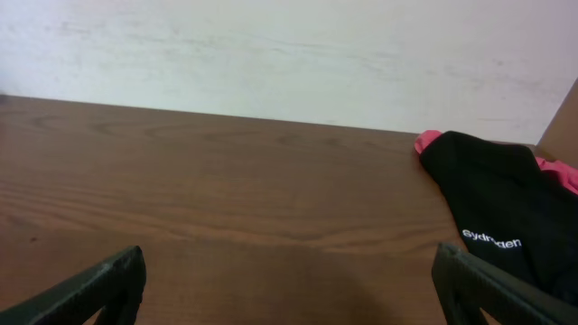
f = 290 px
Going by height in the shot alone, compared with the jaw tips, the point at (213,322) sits lower.
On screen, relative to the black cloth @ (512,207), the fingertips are lower.
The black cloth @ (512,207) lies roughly 425mm from the fingertips.
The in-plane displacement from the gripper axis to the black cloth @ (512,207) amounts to 302mm right and 147mm down.
